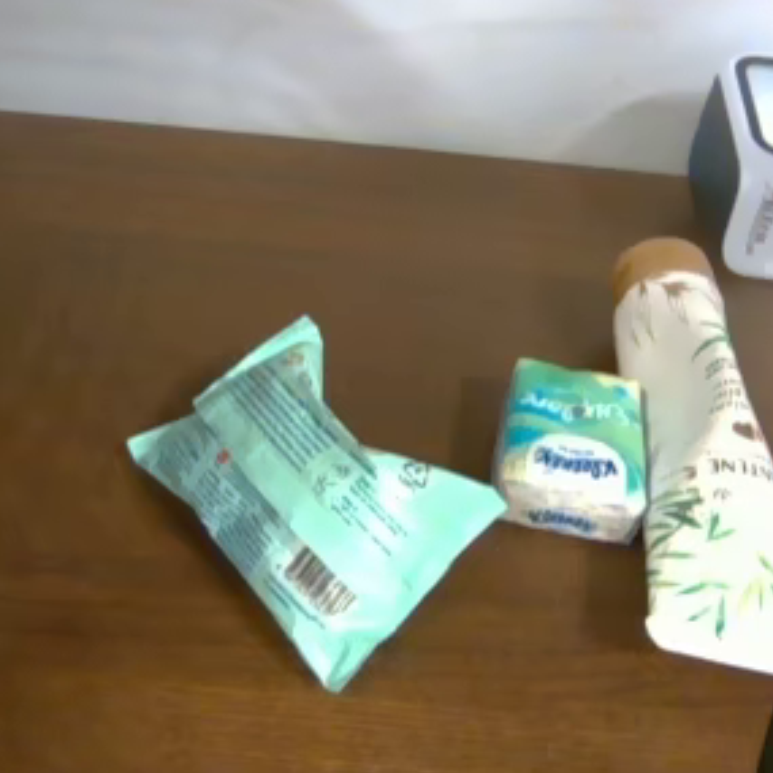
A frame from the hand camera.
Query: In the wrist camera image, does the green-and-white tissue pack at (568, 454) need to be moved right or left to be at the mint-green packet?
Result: left
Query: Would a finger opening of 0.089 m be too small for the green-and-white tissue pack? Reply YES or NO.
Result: NO
